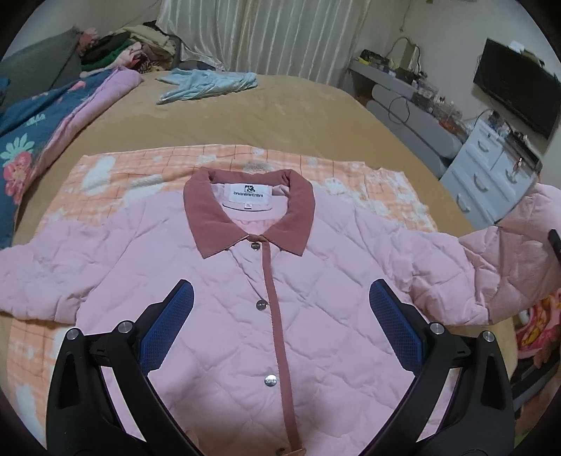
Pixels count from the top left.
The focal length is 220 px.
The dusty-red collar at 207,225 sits 0.32 meters from the camera.
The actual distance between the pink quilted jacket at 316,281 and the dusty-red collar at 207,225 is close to 0.18 meters.
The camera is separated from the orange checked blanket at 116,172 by 0.39 meters.
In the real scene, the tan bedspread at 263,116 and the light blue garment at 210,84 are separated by 0.33 meters, point to point.
